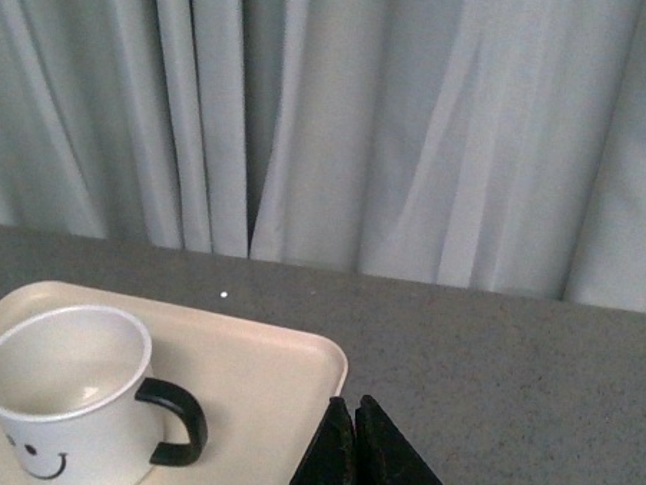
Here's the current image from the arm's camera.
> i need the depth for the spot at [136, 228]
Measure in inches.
23.5 in
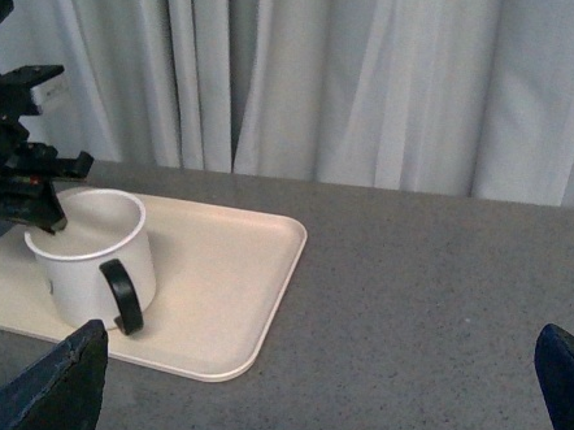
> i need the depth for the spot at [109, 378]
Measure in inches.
15.3 in
